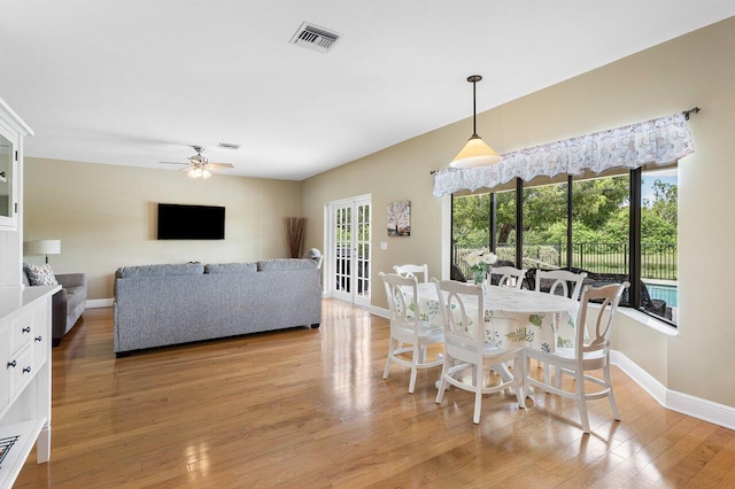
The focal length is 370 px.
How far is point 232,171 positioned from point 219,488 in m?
6.51

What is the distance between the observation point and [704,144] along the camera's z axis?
8.21 feet

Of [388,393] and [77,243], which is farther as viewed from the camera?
[77,243]

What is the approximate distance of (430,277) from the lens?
4844 millimetres

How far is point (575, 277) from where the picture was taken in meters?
3.04

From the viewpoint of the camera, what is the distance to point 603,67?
10.2ft

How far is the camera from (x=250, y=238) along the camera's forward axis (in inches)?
312

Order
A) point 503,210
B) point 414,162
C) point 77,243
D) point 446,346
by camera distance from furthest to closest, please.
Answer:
point 77,243, point 414,162, point 503,210, point 446,346

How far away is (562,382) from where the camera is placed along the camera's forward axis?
301 cm

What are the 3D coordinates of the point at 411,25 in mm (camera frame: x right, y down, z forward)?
(292, -1446, 2432)

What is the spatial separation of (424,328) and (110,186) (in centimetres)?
645

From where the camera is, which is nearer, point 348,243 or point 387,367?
point 387,367

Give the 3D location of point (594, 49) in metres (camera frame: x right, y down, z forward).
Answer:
(1.72, -1.48, 2.80)

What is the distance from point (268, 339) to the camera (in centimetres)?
443

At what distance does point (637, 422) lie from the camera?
7.84 ft

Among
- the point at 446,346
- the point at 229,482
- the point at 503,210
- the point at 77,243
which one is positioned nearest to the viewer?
the point at 229,482

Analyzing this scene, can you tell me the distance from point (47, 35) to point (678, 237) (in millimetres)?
4618

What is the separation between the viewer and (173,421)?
243 cm

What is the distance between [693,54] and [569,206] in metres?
1.48

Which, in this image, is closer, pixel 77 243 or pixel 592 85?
pixel 592 85

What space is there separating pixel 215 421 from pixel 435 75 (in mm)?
3156

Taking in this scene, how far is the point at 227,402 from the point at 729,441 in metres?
3.23

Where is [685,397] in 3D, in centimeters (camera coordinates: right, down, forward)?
(218, 105, 253)
